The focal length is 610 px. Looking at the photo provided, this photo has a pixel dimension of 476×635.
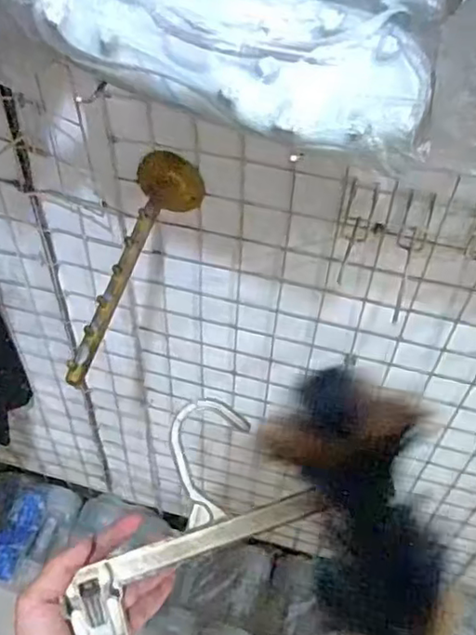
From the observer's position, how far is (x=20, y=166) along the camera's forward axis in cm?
67.4

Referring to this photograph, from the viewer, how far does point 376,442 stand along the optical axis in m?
0.898

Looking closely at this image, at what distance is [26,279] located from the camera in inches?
33.48

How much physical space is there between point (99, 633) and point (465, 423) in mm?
582

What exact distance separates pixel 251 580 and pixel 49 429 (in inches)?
19.85

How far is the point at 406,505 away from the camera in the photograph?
990 millimetres

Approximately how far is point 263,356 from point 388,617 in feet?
2.004

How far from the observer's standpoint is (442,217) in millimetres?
583

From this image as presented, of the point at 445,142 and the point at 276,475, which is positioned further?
the point at 276,475

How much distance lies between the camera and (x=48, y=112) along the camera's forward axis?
23.70 inches

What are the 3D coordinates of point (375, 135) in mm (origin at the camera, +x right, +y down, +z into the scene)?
(75, -100, 336)

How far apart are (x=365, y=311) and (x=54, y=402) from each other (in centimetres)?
63.0

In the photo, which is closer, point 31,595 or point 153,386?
point 31,595

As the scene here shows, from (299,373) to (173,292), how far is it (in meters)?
0.210

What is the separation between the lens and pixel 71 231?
74.4 centimetres

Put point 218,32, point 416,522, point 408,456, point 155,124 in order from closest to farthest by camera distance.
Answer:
point 218,32 → point 155,124 → point 408,456 → point 416,522

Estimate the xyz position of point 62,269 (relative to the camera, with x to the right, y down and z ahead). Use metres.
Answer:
(-0.237, -0.066, 0.811)

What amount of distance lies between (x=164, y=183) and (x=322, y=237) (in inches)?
7.07

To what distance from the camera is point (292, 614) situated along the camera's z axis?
1.184 m

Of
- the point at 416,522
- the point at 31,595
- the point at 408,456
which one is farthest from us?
the point at 416,522

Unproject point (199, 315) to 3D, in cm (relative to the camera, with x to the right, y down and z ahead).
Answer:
(-5.2, -0.3, 80.2)

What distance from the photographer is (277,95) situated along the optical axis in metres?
0.336

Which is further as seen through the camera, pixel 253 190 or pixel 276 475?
pixel 276 475
